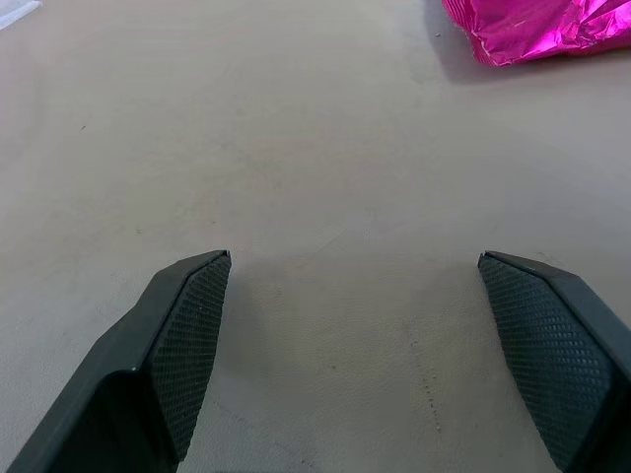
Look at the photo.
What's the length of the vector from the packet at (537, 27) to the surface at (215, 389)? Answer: around 16.5 cm
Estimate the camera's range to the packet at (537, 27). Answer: around 14.2 cm
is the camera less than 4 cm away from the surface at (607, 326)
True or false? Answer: false
